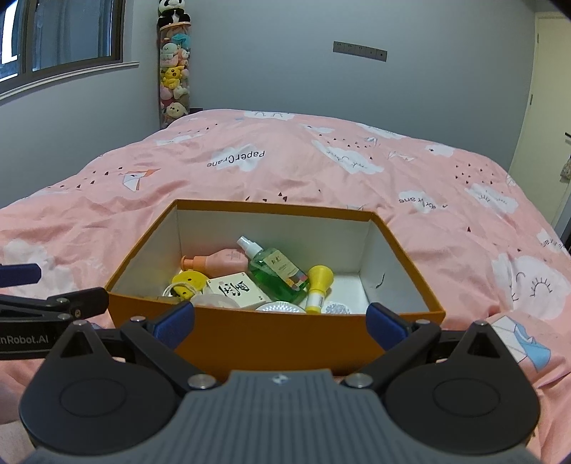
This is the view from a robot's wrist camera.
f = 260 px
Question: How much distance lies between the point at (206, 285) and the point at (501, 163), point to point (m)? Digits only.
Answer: 2.74

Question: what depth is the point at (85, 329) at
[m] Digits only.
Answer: 0.07

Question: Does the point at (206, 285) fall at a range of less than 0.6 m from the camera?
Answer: Yes.

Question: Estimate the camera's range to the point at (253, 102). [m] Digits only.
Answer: 2.02

